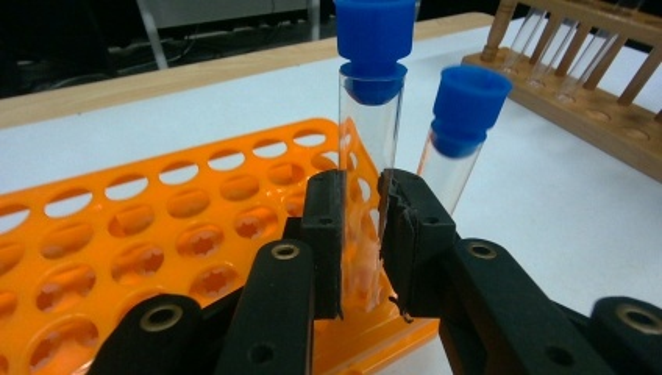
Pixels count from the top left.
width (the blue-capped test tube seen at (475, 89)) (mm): 14
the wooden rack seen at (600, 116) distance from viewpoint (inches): 10.9
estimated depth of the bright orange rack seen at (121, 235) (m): 0.136
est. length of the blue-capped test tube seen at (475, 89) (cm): 3.1
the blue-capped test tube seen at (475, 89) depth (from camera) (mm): 77
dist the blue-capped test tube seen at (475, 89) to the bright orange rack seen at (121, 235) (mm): 138
